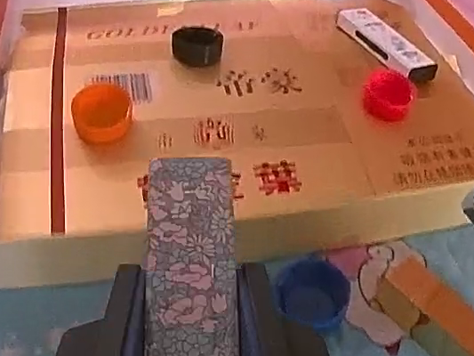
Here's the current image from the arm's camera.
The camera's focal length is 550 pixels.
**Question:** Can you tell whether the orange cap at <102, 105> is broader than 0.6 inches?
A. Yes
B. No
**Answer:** A.

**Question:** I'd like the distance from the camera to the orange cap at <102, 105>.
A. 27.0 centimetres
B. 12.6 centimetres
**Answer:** A.

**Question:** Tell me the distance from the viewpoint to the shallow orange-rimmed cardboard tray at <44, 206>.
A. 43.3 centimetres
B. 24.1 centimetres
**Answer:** B.

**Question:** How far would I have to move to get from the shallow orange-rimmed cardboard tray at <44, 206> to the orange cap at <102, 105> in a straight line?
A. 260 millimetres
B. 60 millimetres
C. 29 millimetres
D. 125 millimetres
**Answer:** B.

